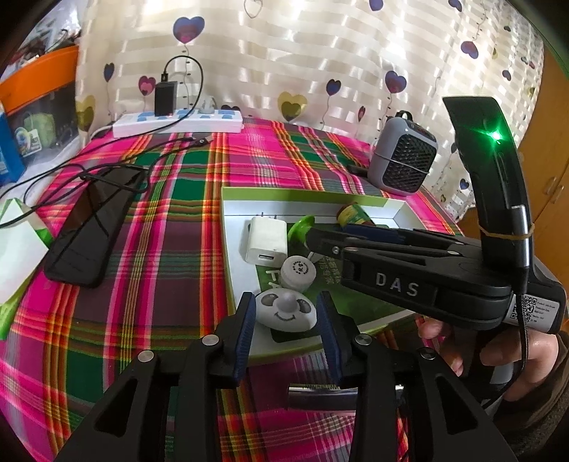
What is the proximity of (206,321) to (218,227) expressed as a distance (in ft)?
0.30

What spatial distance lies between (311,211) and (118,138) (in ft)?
1.19

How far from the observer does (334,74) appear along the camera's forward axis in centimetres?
38.3

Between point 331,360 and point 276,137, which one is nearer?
point 331,360

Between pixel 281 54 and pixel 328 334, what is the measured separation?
49.6cm

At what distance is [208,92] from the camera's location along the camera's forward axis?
370 mm

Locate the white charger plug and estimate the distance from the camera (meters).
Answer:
(266, 241), 0.175 meters

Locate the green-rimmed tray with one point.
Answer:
[302, 193]

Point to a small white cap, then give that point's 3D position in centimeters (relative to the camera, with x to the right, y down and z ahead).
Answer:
[297,272], at (1.0, 2.3, 16.4)

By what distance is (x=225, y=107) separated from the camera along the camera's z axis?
0.41m

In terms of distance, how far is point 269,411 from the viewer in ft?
0.35

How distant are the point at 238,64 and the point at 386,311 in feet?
1.61

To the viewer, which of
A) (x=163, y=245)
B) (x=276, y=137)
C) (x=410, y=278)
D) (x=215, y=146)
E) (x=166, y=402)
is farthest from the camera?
(x=276, y=137)

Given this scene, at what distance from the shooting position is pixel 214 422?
0.142 ft

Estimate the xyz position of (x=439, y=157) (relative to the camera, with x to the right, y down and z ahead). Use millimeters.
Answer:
(546, -295, 585)

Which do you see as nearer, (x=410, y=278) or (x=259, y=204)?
(x=410, y=278)

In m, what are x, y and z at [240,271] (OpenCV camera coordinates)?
(-0.035, 0.024, 0.173)

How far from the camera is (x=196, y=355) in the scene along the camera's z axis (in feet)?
0.22

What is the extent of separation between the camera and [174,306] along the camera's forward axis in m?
0.14

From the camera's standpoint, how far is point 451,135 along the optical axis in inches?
20.08
